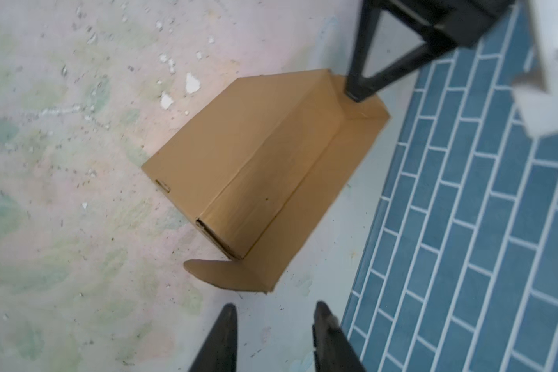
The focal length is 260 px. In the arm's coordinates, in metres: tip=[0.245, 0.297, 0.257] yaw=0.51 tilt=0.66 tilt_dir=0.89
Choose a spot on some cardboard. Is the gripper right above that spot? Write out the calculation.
Cardboard: at (253, 169)
Spot straight below the gripper: (136, 169)
Error right in the picture: about 0.050 m
Error up in the picture: about 0.026 m
Picture right, in the arm's axes = (cos(yaw), sin(yaw)) = (cos(0.51), sin(0.51)) = (0.873, 0.488)
Picture up, in the arm's axes = (-sin(yaw), cos(yaw)) = (-0.488, 0.873)
Move = error right * picture right + error up * picture up = 0.050 * (0.873, 0.488) + 0.026 * (-0.488, 0.873) = (0.031, 0.047) m
Goal = tip + move = (0.245, 0.297) + (0.031, 0.047) = (0.276, 0.344) m
Length of the move = sqrt(0.031^2 + 0.047^2) = 0.056 m
Lined up (within 0.02 m)? 0.056 >= 0.02, so no
